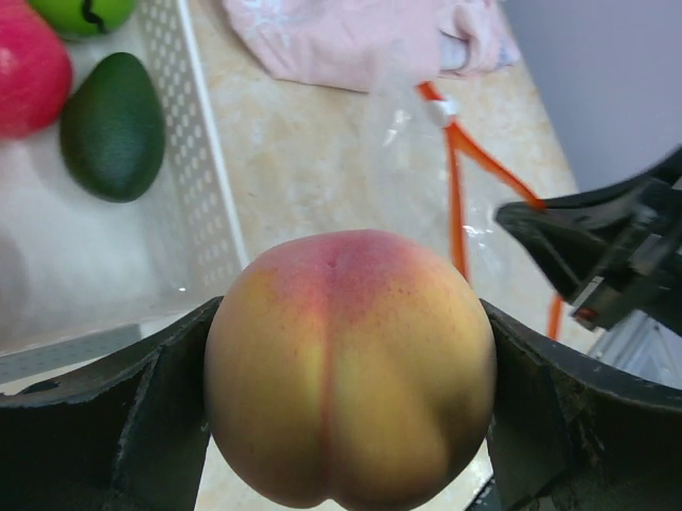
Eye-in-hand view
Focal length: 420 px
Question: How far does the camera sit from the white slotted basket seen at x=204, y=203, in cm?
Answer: 26.3

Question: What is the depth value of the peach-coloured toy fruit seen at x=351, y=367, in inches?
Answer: 3.4

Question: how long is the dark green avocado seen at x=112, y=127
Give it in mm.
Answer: 93

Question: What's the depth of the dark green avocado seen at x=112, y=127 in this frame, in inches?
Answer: 9.6

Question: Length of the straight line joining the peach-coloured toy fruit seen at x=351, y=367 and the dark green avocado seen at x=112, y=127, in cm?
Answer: 23.3

